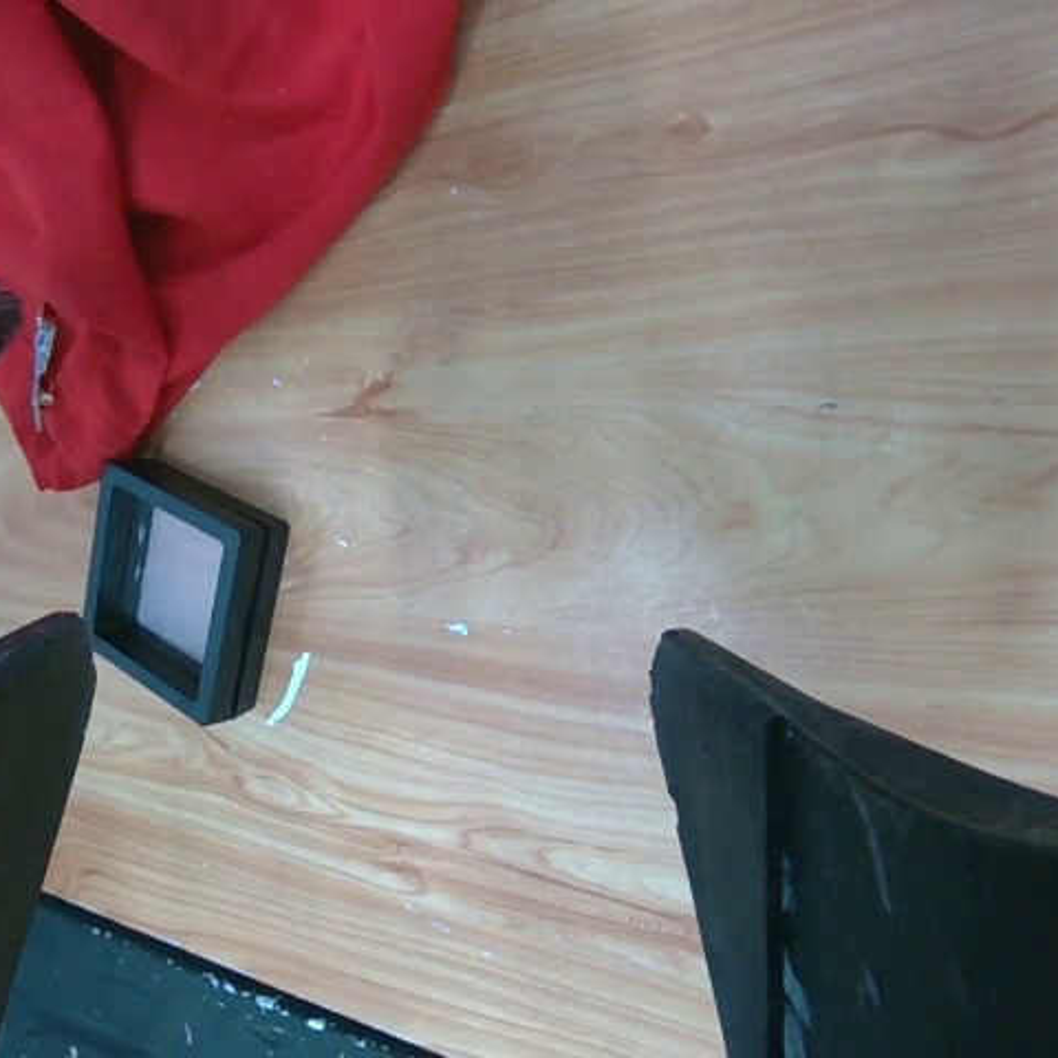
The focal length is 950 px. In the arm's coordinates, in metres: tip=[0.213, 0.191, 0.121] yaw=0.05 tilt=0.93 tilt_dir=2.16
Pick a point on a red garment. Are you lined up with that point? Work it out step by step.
Red garment: at (157, 142)
Where the gripper would land, going straight down: (630, 550)
Error right in the image ≈ -0.151 m
Error up in the image ≈ 0.121 m
Image right, in the arm's axes = (cos(yaw), sin(yaw)) = (cos(0.05), sin(0.05)) = (0.999, 0.050)
Image up, in the arm's axes = (-sin(yaw), cos(yaw)) = (-0.050, 0.999)
Move = error right × image right + error up × image up = -0.151 × (0.999, 0.050) + 0.121 × (-0.050, 0.999) = (-0.157, 0.113) m
Target = tip + move = (0.213, 0.191) + (-0.157, 0.113) = (0.056, 0.304) m
Length of the move = √((-0.157)² + 0.113²) = 0.193 m
Lined up (within 0.02 m)? 0.193 ≥ 0.02, so no
